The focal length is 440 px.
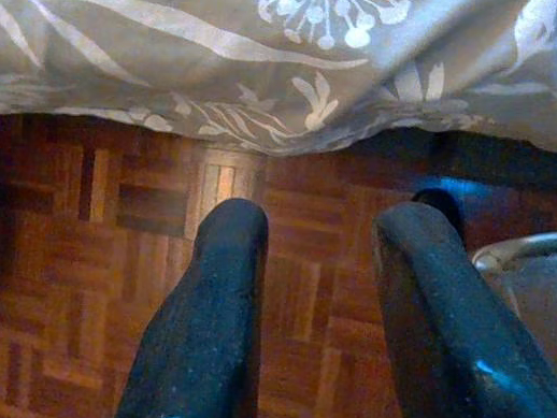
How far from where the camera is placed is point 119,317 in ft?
2.499

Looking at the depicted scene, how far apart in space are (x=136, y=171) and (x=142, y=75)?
0.492 meters

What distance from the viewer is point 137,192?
734 millimetres

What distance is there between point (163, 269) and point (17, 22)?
20.45 inches

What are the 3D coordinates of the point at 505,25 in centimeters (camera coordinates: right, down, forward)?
(10.3, -8.4, 19.1)

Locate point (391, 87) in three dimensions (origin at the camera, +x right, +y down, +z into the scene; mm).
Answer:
(58, -62, 218)

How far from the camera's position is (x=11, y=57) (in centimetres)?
27.9

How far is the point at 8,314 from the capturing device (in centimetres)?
81.5

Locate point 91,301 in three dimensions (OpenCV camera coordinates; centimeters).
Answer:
(-33.0, 16.3, 77.1)

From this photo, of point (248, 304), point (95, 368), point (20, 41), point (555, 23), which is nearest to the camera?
point (248, 304)

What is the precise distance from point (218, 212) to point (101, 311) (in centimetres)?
75.6

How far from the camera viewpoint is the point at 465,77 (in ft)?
0.686

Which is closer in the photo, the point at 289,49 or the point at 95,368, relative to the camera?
the point at 289,49

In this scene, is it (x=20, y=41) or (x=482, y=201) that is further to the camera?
(x=482, y=201)

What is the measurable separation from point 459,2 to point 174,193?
0.587 m

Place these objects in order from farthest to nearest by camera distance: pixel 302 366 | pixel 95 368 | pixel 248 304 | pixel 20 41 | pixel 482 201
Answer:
pixel 95 368, pixel 302 366, pixel 482 201, pixel 20 41, pixel 248 304

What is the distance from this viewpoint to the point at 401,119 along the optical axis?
279 mm

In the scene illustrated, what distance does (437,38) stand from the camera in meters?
0.199

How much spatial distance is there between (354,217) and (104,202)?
42.6 centimetres

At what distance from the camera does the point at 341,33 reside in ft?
0.687

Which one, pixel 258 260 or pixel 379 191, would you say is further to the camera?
pixel 379 191

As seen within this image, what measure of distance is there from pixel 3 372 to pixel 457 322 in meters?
0.985

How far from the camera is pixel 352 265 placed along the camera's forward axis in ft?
2.158
